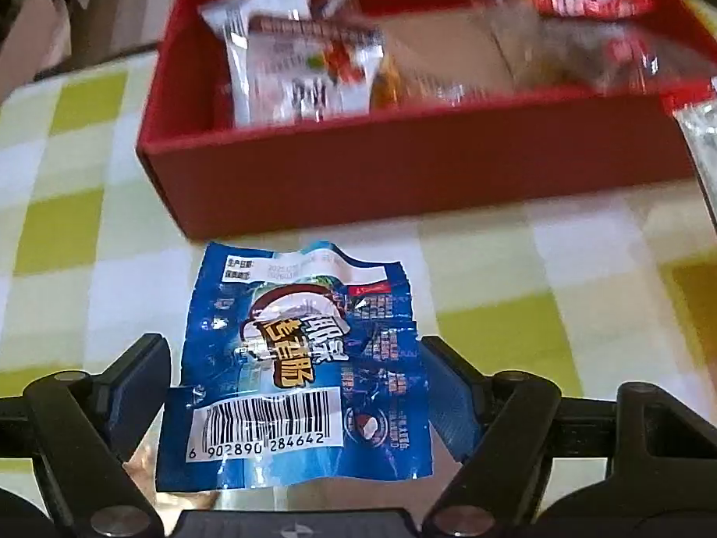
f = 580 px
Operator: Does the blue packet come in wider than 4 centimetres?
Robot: Yes.
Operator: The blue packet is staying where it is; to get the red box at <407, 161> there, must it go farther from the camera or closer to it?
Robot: closer
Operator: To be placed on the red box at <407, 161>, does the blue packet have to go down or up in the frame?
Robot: up
